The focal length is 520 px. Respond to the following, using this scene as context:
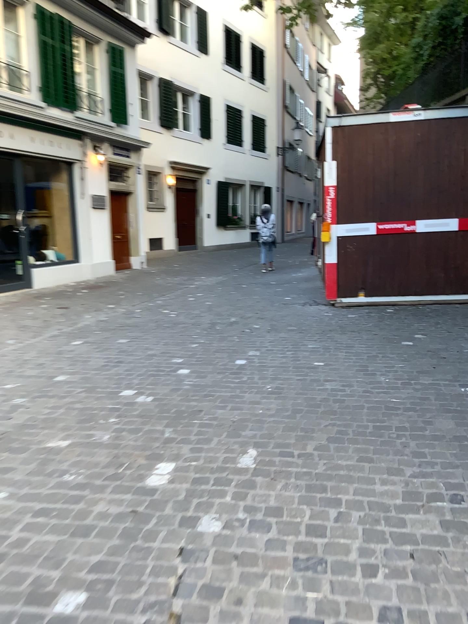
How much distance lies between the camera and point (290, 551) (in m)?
1.85

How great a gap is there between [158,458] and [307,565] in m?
1.08

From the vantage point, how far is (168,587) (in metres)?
1.69

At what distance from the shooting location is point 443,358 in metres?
4.23

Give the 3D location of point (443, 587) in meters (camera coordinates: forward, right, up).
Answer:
(1.65, 0.67, -0.90)

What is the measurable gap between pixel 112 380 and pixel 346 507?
243cm

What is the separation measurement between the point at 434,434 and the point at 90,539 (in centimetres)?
184

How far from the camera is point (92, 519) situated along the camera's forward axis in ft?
6.86

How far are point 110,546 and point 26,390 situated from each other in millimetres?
2292

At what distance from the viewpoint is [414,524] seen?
1.98m

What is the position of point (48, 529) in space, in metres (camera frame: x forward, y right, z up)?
(2.04, -0.72, -0.88)

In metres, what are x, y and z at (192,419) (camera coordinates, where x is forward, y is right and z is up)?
(3.19, -0.25, -0.70)

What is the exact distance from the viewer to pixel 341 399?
3408 mm

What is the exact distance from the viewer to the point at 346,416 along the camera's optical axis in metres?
3.11

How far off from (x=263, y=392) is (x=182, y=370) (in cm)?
91

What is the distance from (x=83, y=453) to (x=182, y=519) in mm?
897

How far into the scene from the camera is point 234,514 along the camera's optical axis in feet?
6.86

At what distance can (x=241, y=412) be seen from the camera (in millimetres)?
3279
